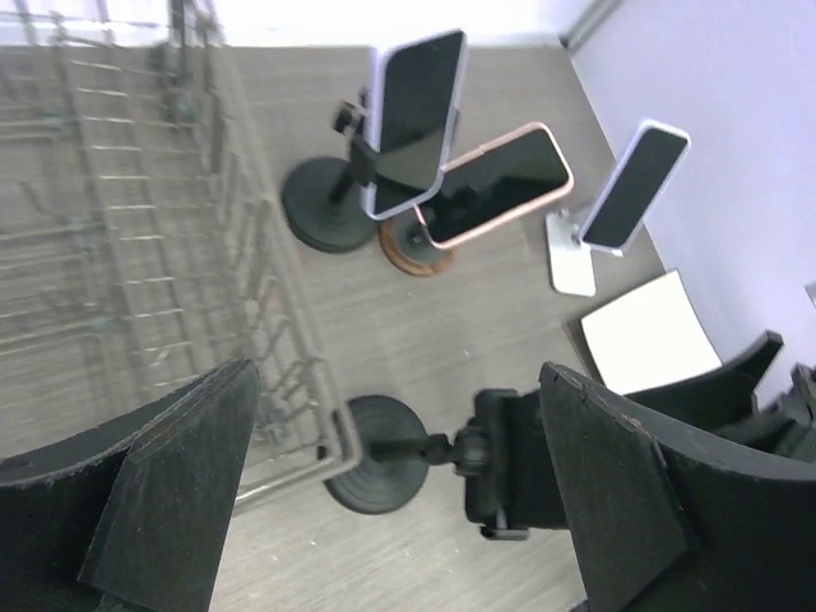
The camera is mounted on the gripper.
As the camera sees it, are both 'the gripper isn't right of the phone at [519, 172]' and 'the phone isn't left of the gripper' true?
Yes.
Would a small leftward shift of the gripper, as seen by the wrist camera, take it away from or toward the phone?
Away from.
